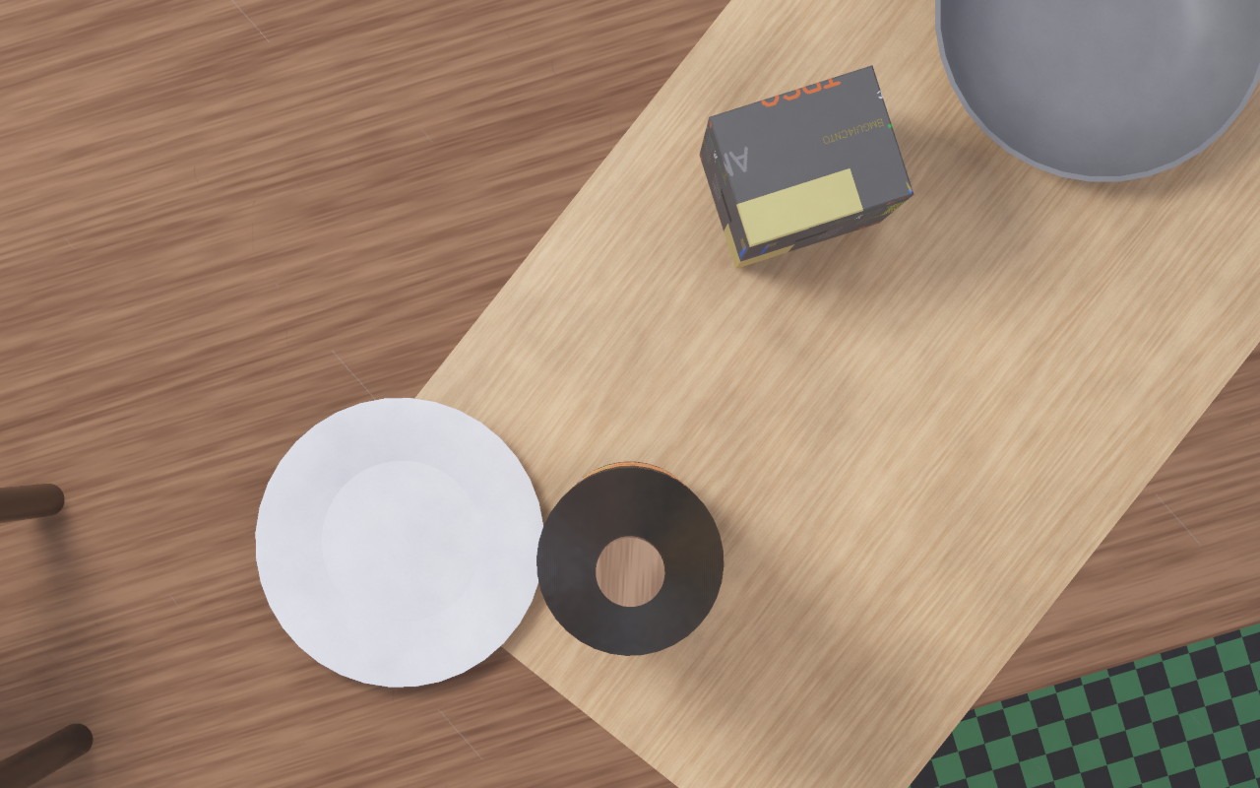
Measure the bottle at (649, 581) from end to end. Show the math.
Actual span ≈ 8.7 cm
Endpoints: (563, 495), (696, 628)
Span in pixels = sqrt((696 - 563)^2 + (628 - 495)^2) = 188 px
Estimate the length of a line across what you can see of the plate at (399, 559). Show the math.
Actual span ≈ 16.2 cm
Endpoints: (399, 398), (399, 686)
Span in pixels = 686 - 398 = 288 px
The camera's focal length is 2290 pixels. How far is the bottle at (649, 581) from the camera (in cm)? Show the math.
Distance = focal length * actual span / span in pixels = 2290 * 8.7 / 188 = 106.0 cm
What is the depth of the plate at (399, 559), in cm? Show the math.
Distance = focal length * actual span / span in pixels = 2290 * 16.2 / 288 = 128.8 cm
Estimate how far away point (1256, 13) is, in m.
1.28
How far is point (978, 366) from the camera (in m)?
1.31
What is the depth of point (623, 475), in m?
1.07
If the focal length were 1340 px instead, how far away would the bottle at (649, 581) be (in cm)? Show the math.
Distance = focal length * actual span / span in pixels = 1340 * 8.7 / 188 = 62.0 cm
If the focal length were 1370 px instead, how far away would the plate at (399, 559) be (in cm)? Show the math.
Distance = focal length * actual span / span in pixels = 1370 * 16.2 / 288 = 77.1 cm
